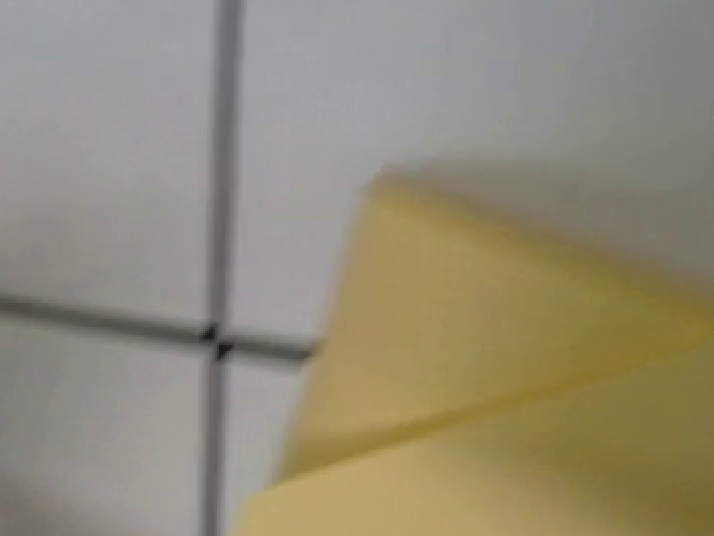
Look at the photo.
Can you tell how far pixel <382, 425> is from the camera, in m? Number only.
0.138
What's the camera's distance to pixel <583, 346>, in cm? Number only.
11.8
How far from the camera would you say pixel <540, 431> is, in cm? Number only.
12.1
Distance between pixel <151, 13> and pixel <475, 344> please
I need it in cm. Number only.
10.3
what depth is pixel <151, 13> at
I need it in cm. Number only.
17.4
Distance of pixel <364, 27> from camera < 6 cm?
no
